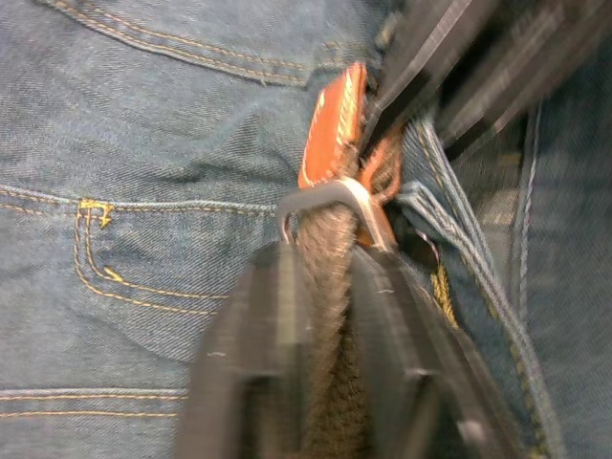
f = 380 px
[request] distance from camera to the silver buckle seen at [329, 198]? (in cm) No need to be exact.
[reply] 10cm
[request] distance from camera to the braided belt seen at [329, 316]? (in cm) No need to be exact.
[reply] 8cm
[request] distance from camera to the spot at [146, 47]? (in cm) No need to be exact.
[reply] 17cm
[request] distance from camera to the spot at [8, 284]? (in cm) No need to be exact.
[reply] 16cm
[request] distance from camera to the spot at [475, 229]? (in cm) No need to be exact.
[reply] 9cm
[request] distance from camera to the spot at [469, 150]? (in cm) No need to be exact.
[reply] 10cm
